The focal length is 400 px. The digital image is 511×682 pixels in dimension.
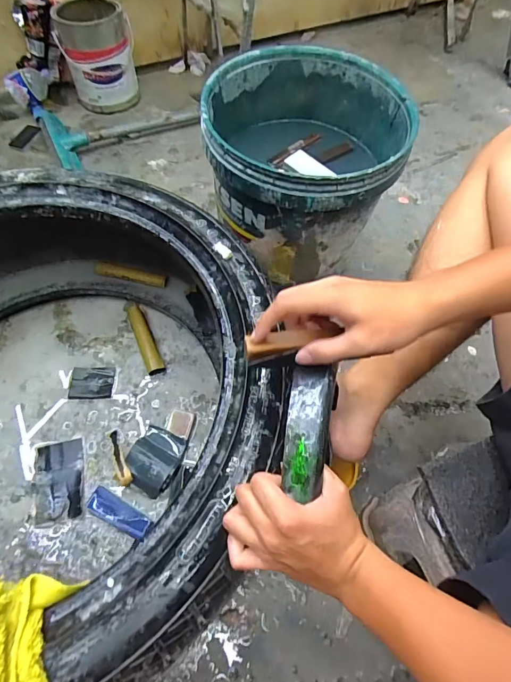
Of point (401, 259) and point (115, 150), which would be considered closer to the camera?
point (401, 259)

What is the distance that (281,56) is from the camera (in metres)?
0.637

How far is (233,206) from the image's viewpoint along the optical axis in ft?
1.981

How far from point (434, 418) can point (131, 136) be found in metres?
0.966

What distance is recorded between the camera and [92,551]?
559 millimetres

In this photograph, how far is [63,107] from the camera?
3.498ft

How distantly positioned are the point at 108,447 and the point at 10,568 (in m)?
0.198

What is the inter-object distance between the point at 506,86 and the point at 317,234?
1.118 metres

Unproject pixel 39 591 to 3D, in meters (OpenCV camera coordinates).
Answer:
(-0.183, 0.212, 0.336)

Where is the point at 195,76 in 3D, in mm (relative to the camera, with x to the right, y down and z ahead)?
(-184, -805, 1204)

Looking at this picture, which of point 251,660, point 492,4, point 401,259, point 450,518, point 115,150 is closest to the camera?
point 450,518

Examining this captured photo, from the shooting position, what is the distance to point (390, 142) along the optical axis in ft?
2.059

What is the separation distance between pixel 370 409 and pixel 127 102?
104.0 cm

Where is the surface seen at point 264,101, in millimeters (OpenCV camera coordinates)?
(14, -415, 688)

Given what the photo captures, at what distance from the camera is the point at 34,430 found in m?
0.635

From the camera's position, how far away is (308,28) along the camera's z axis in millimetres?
1337

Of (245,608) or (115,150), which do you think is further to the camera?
(115,150)

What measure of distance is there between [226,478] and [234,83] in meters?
0.591

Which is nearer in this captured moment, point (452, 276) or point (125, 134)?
point (452, 276)

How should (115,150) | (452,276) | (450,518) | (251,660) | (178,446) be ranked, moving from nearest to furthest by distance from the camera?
(452,276) → (450,518) → (251,660) → (178,446) → (115,150)

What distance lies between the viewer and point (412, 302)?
31.5 cm

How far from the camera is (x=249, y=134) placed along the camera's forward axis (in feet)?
2.347

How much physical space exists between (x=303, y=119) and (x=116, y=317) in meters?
0.504
